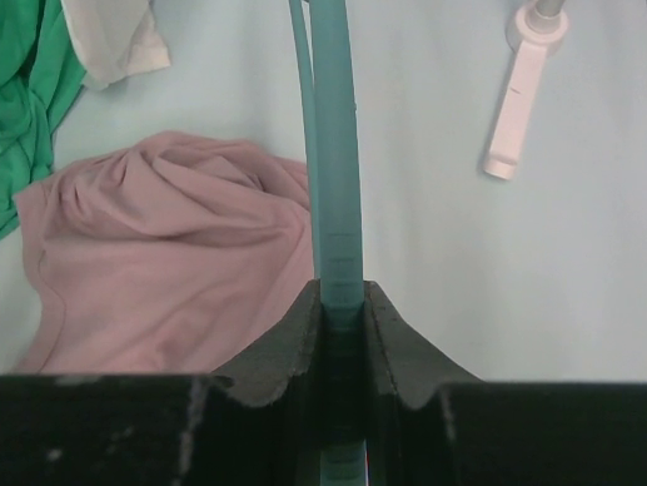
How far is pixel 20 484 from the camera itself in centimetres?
3.2

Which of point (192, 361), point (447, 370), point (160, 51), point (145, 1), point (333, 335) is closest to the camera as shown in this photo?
point (447, 370)

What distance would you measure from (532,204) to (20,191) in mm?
497

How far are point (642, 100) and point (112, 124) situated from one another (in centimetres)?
56.0

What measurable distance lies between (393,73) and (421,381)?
0.49 meters

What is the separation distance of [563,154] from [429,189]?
144 millimetres

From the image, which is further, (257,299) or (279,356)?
(257,299)

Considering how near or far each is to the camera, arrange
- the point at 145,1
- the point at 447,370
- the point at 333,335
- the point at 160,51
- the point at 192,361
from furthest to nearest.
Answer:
the point at 160,51
the point at 145,1
the point at 192,361
the point at 333,335
the point at 447,370

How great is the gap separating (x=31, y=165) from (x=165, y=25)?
20.8 cm

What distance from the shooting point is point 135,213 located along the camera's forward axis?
45.1 centimetres

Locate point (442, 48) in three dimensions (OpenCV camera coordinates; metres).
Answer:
(0.130, -0.213, 0.524)

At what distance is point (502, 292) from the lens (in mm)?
450

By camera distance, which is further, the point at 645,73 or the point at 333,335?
the point at 645,73

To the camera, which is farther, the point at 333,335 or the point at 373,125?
the point at 373,125

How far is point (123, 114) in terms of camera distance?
0.52 meters

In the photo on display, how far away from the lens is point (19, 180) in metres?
0.48

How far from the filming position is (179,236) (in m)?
0.45

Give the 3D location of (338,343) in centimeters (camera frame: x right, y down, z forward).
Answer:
(0.4, 2.5, 12.2)

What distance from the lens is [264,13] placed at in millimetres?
547

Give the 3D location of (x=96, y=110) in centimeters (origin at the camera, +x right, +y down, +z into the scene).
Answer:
(-23.8, -13.9, 52.2)

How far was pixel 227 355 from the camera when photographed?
438 millimetres

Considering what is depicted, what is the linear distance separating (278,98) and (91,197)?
20.7 centimetres

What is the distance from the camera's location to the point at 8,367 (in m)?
0.45
